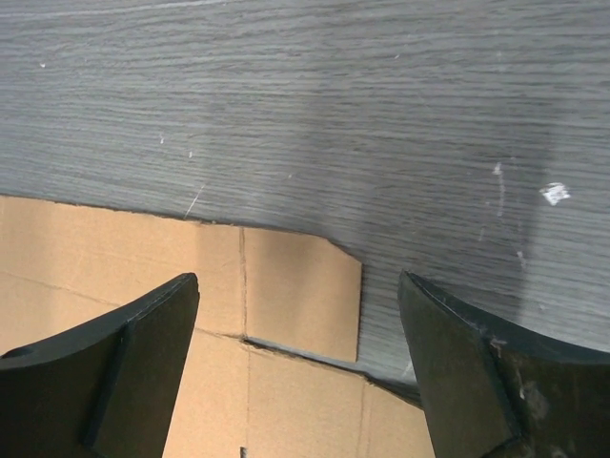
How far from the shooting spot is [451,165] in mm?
137

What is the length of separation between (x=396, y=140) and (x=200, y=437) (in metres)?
0.192

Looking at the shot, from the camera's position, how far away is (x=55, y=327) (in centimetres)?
26.2

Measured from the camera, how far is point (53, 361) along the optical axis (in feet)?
0.217

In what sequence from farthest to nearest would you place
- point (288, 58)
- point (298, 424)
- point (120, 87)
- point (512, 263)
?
point (120, 87), point (298, 424), point (288, 58), point (512, 263)

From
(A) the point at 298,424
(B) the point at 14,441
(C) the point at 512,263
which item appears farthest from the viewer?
(A) the point at 298,424

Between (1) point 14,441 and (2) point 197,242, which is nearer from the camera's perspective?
(1) point 14,441

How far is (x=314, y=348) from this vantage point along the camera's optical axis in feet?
0.568

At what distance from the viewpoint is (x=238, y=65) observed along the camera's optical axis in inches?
6.70

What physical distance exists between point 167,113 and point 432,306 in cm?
15.9

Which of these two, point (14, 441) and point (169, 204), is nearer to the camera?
point (14, 441)

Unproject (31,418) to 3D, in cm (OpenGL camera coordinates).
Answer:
(-4.4, -3.0, -6.0)

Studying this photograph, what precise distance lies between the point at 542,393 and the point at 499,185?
0.290 feet

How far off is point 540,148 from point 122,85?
20.2 centimetres

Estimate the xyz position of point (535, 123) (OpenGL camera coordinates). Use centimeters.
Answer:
(7.9, 3.7, -12.4)

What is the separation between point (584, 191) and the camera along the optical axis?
12.1 centimetres

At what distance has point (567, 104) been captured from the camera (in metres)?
0.119

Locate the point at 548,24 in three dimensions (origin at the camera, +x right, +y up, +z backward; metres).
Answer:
(0.080, 0.067, -0.119)

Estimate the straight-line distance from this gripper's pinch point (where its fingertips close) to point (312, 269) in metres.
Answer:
0.020

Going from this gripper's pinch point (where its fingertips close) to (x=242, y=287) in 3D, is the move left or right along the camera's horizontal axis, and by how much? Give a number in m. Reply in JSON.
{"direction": "left", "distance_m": 0.026}

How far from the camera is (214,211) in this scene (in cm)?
18.7

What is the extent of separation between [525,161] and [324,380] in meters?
0.122

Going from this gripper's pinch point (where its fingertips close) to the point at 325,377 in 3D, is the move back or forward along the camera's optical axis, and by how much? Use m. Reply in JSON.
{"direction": "forward", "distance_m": 0.023}

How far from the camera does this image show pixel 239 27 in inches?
6.59

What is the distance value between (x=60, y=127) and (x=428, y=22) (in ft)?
0.719

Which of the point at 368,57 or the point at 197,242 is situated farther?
the point at 197,242

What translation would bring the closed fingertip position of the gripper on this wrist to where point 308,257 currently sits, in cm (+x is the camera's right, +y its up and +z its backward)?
(0.6, 0.7, -1.8)
